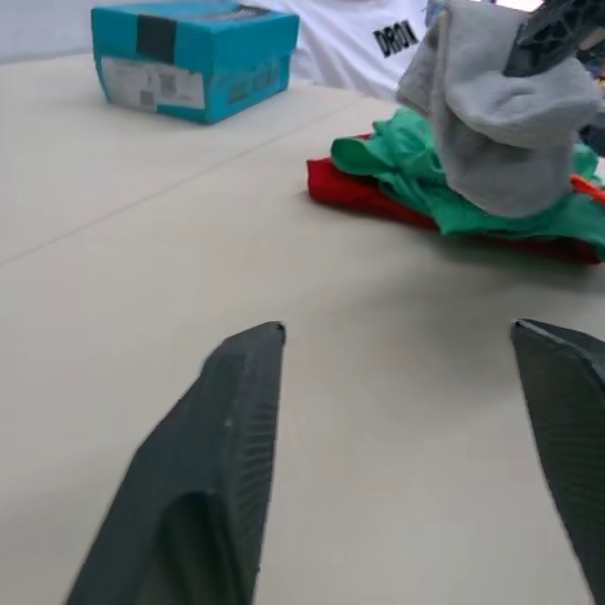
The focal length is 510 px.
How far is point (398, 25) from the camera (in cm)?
95.3
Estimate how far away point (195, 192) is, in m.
0.411
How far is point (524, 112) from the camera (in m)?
0.243
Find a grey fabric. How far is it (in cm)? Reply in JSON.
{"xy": [504, 130], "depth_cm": 24.7}
